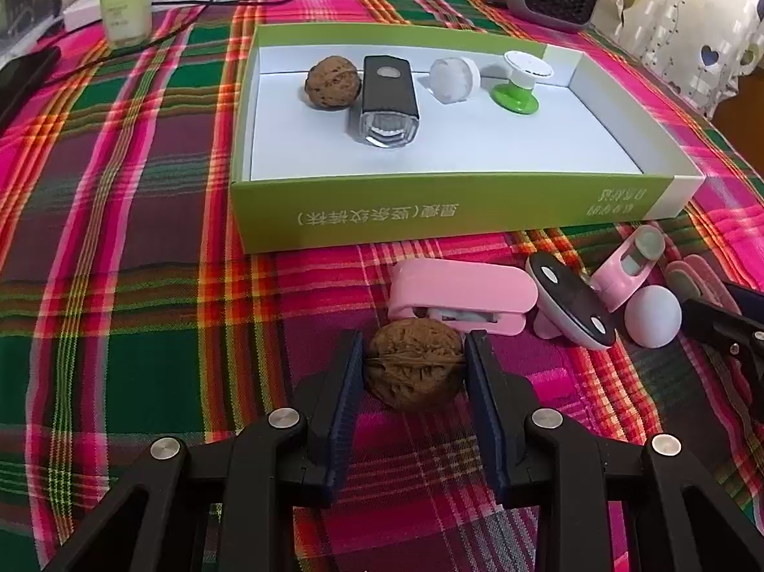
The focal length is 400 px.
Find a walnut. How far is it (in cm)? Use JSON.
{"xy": [412, 362], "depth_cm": 10.5}
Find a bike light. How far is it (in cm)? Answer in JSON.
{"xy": [387, 106], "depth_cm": 18.2}
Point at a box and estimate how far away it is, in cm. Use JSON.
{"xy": [454, 214], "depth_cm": 15.2}
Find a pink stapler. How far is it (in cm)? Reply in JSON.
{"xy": [457, 292], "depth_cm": 12.5}
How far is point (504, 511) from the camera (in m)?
0.099
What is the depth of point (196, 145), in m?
0.175
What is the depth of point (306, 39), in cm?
21.5
